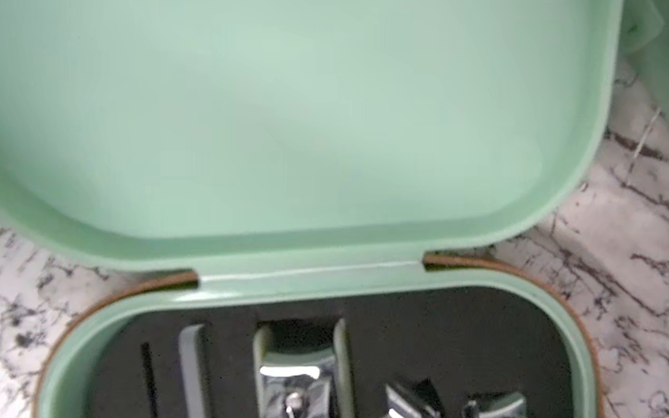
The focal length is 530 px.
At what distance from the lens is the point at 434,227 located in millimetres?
94

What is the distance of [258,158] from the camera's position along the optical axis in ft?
0.309

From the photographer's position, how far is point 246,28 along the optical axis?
0.087 metres

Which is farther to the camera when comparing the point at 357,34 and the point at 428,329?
the point at 428,329

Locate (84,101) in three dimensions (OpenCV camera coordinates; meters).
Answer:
(-0.036, -0.014, 0.095)

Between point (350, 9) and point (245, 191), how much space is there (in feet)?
0.107

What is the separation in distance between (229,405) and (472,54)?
7.9 cm

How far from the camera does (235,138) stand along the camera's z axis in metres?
0.093

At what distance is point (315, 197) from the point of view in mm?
95

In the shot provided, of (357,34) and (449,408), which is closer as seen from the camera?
(357,34)

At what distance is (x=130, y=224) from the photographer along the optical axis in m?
0.102

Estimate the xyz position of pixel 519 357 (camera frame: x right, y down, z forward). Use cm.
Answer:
(3.8, 2.8, 10.3)

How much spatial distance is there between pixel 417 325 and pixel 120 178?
0.184 ft

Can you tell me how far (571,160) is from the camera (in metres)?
0.085

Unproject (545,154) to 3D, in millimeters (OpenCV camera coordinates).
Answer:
(35, -9, 85)

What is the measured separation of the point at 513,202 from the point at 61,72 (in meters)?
0.071

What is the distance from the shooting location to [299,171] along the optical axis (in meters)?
0.094

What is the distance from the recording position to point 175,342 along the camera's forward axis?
114 mm

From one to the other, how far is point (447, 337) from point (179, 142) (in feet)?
0.189

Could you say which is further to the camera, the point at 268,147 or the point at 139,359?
the point at 139,359
